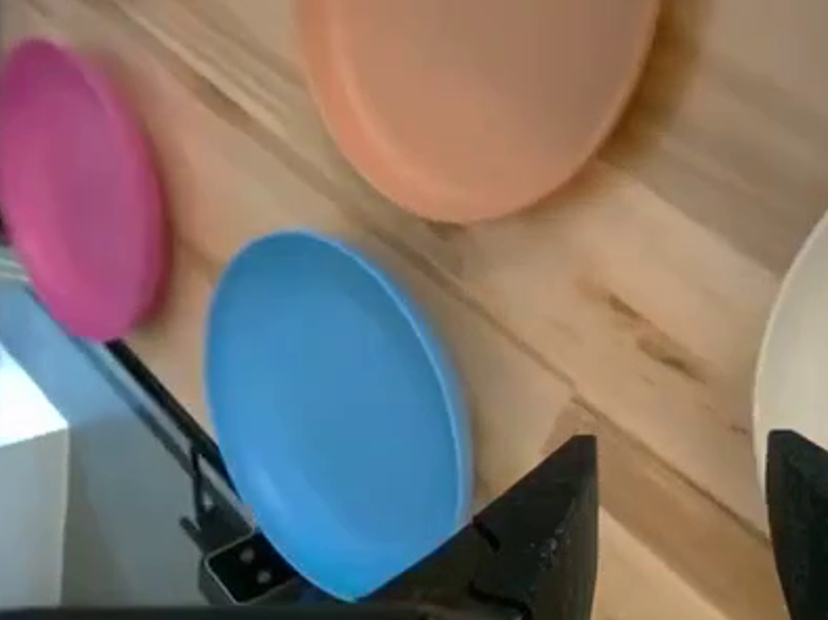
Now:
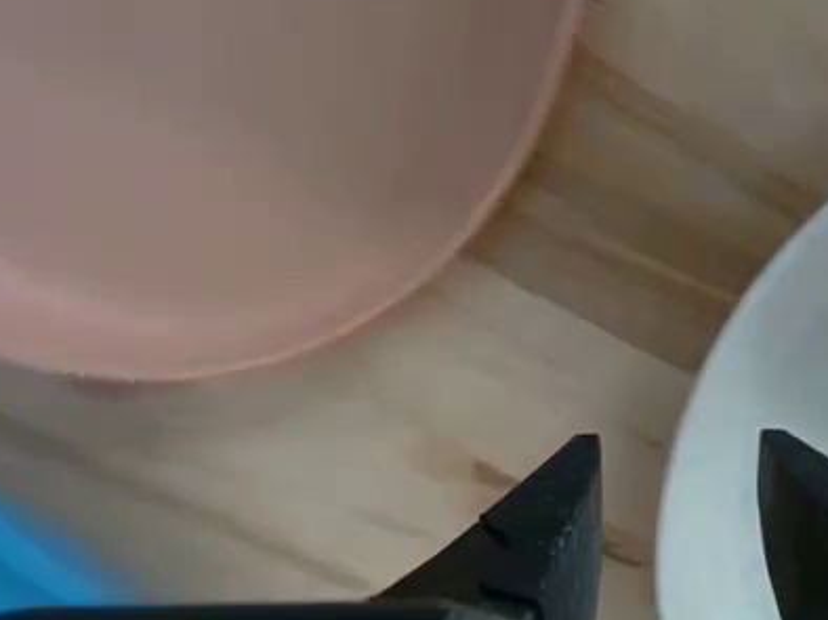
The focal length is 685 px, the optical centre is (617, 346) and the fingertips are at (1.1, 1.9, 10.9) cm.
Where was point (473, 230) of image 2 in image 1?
[599, 141]
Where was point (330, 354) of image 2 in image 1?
[539, 218]
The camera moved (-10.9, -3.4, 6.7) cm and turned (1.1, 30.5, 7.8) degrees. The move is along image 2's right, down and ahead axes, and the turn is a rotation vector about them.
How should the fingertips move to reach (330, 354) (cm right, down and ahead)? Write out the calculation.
In image 1: (539, 218)
Lens distortion: small
With the camera's turn undone = (539, 218) rotated by (-1.1, -30.5, -7.8) degrees = (81, 246)
Parallax in x = 81 − 330 = -249 px
Pixels from centre = 81 − 617 = -536 px
Depth = (focal length × move right − pixels from centre × move ahead) / parallax = (685 × (-10.9) − (-536) × 6.7) / (-249) = (-7466.5 − (-3591.2)) / (-249) = -3875.3 / (-249) = 15.6 cm
Right of the camera = (x − centre x) × depth / focal length = (330 − 617) × 15.6 / 685 = -6.5 cm
Down from the camera = (y − centre y) × depth / focal length = (354 − 346) × 15.6 / 685 = 0.2 cm
From the fingertips = (right, down, depth) − fingertips = (-6.5, 0.2, 15.6) − (1.1, 1.9, 10.9) = (-7.6, -1.7, 4.7) cm
If I closed now, would that point be between the fingertips? no
